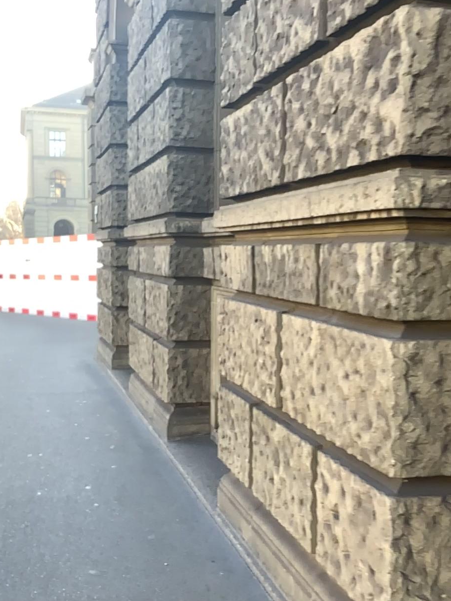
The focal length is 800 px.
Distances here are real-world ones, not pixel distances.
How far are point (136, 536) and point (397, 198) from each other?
2.53 metres

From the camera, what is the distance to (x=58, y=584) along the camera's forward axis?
3.69 m

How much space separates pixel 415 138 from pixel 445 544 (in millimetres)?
1311

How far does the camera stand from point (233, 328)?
4.31 m

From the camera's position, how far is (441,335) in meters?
2.56

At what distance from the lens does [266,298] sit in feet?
12.3

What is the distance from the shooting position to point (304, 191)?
3.19 m

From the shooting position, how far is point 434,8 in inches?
96.1

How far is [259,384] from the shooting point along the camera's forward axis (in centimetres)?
382

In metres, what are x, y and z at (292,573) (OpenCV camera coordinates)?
(0.29, 1.19, 3.44)

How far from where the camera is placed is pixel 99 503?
4.85 m

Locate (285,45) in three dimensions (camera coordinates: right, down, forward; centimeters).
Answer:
(26, -109, 342)

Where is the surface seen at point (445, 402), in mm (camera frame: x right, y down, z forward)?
(708, 330, 2543)

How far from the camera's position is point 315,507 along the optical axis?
3123 millimetres
